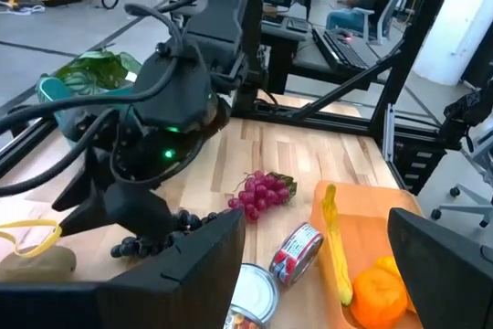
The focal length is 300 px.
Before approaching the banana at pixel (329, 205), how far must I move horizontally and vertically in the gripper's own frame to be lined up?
right 4.9 centimeters, down 16.6 centimeters
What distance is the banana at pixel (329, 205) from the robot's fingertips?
37.6 centimeters
